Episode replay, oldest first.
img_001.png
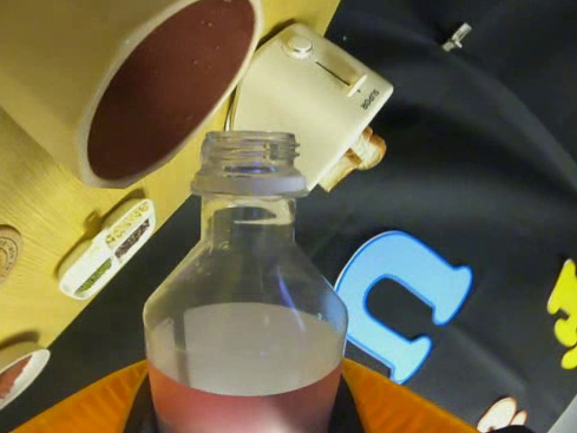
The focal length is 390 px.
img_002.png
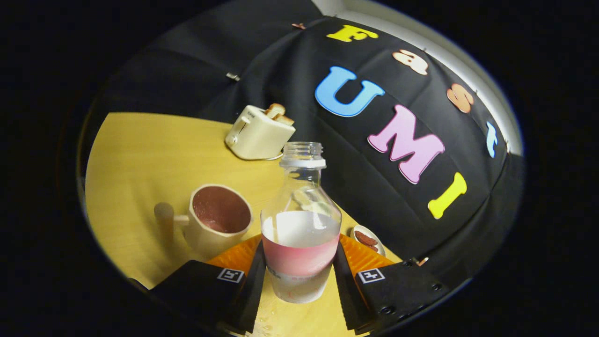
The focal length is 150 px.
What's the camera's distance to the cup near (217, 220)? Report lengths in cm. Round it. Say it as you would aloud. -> Nineteen centimetres.
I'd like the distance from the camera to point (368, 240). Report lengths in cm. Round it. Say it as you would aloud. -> Forty centimetres.
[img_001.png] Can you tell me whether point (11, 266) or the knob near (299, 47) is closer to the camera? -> Point (11, 266).
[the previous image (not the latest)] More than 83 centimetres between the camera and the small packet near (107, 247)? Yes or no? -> No.
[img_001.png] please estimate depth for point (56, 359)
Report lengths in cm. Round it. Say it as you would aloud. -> Fifty-eight centimetres.
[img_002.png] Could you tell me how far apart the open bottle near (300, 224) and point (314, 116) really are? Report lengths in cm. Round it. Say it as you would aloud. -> Seventy-four centimetres.
